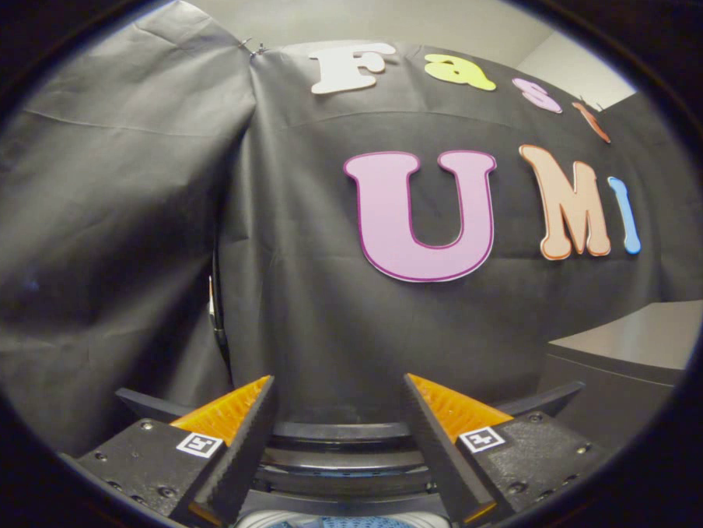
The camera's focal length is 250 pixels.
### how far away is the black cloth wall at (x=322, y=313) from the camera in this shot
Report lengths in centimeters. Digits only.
50.0

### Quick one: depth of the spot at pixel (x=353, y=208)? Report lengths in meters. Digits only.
0.509

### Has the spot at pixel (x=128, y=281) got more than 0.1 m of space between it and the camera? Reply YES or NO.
YES

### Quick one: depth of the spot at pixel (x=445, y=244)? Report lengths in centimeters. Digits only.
47.9

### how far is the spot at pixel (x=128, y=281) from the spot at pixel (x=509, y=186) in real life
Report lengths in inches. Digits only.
27.9

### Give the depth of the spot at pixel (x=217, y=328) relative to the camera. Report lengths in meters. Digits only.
0.419

